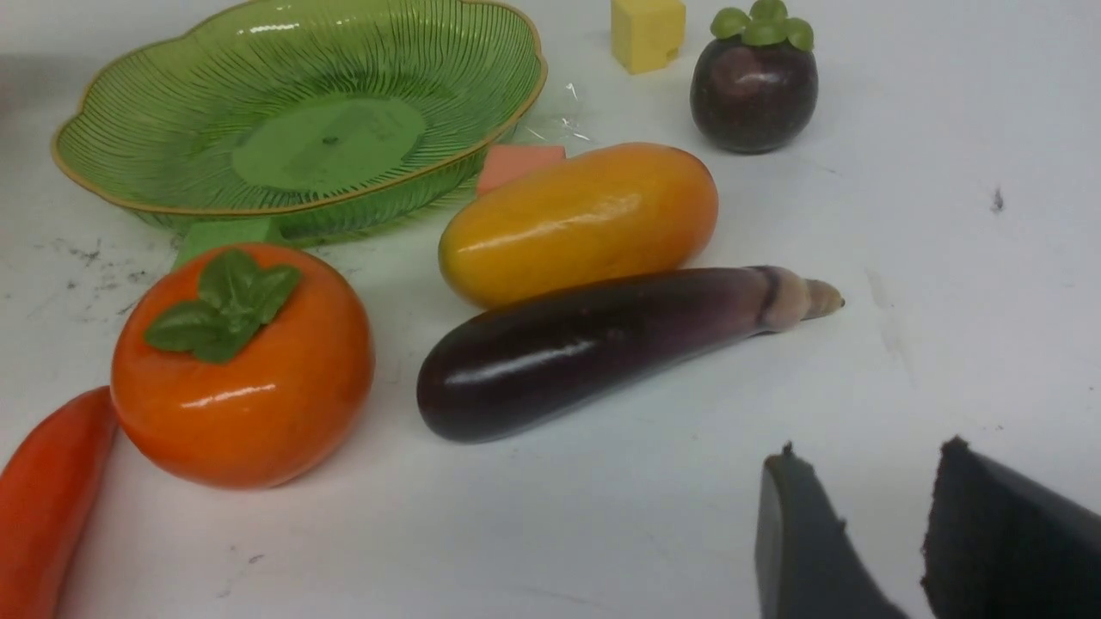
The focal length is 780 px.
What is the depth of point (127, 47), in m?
0.564
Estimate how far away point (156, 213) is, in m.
0.339
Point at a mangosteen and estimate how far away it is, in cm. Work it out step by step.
Position in the image: (753, 87)
Edges: (692, 77), (818, 77)
Size in pixels = 818 - 692 = 126 px
True size ≈ 5.9 cm
Depth = focal length × true size / size in pixels = 780 × 5.9 / 126 = 36.5 cm
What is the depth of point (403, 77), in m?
0.473
